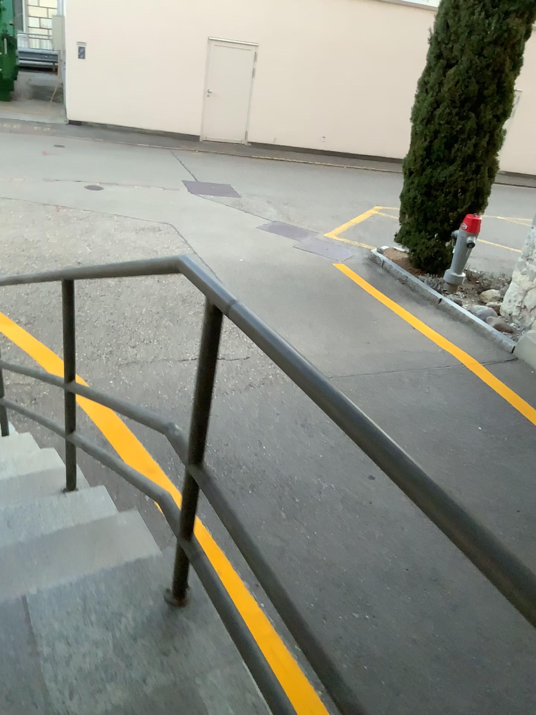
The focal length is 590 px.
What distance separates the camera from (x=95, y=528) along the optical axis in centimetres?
203

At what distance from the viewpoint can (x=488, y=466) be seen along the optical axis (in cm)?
384

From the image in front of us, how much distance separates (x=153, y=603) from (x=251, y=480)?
184 cm

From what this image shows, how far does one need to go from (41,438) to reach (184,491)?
2261 mm

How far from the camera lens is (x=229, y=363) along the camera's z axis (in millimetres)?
4555

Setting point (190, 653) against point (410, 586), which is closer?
point (190, 653)

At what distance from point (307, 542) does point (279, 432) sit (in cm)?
91

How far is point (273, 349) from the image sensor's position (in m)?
0.96

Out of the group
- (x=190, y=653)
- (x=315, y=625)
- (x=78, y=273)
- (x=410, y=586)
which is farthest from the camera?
(x=410, y=586)

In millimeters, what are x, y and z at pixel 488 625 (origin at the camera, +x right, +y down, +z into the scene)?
(1039, 1293, 2789)

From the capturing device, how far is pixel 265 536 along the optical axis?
9.96 ft

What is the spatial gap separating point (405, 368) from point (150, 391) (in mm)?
2064

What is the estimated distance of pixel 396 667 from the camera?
2.54 metres

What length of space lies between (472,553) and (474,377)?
4501mm

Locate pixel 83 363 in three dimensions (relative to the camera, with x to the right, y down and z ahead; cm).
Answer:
(-136, 10, 441)

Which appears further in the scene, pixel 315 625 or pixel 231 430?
pixel 231 430

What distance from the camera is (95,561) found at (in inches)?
72.2

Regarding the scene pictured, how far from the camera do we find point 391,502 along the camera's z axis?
11.3 feet

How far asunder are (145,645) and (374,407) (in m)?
3.01

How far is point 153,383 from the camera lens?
416 cm

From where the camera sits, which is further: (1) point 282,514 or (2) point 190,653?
(1) point 282,514

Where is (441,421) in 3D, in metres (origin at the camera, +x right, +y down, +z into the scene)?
(1.24, 0.51, 4.25)

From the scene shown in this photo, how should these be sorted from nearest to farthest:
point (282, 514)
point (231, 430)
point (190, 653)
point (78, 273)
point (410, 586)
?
point (190, 653) → point (78, 273) → point (410, 586) → point (282, 514) → point (231, 430)
